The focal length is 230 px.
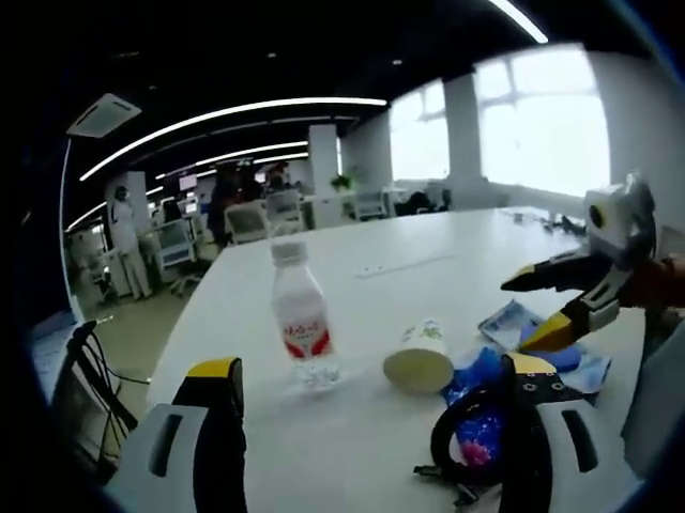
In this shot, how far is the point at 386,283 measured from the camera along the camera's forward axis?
1.607ft

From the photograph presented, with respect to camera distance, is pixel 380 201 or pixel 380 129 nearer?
pixel 380 201

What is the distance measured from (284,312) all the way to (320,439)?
135 millimetres

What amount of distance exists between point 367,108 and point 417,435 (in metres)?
5.762

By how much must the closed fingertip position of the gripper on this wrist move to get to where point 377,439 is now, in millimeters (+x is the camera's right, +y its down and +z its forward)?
(14, 121, 47)

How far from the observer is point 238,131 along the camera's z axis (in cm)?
399.1

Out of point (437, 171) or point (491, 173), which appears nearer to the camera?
point (491, 173)

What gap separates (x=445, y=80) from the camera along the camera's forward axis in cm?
239.5

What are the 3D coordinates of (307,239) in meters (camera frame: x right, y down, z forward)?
(-0.233, -0.093, 0.892)

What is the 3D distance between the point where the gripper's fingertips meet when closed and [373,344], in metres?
0.199

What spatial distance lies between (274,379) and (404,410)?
16.5 cm

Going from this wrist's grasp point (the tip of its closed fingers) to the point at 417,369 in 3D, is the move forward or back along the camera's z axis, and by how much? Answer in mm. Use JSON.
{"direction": "forward", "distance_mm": 86}

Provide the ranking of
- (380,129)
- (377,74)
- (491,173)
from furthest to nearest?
(380,129), (377,74), (491,173)

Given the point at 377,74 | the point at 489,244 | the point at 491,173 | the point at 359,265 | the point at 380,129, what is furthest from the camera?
the point at 380,129

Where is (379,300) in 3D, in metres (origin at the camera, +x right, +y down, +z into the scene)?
(0.026, 0.071, 0.426)

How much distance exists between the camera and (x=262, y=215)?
6.692 ft

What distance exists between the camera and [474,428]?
15.8 centimetres

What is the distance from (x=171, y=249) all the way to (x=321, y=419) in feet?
9.021

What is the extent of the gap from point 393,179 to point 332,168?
1.775 meters

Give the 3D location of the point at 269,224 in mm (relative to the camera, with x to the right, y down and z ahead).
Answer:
(-970, -384, 2124)

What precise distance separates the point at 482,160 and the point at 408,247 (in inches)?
98.64

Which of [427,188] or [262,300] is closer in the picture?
[262,300]

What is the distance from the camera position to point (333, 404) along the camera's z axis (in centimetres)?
21.6

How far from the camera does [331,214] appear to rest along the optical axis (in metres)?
3.193

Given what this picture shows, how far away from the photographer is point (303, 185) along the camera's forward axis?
17.543 feet

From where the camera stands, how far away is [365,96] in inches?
148.04

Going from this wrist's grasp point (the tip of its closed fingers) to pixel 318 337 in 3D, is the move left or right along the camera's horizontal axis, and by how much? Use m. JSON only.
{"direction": "left", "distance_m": 0.042}
